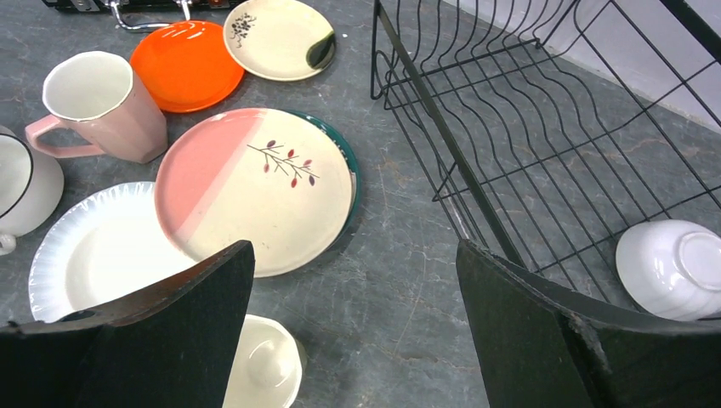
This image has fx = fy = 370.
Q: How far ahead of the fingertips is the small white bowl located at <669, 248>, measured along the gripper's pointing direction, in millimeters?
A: approx. 119 millimeters
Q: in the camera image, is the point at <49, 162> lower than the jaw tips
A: no
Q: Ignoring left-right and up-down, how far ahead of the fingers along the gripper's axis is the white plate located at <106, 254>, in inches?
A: approx. 4.9 inches
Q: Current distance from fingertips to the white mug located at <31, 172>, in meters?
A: approx. 0.425 meters
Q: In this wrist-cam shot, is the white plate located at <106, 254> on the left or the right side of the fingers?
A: left
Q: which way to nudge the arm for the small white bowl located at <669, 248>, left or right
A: right
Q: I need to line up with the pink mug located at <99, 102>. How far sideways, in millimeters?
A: left 280 millimeters
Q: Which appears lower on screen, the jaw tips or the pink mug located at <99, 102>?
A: the jaw tips
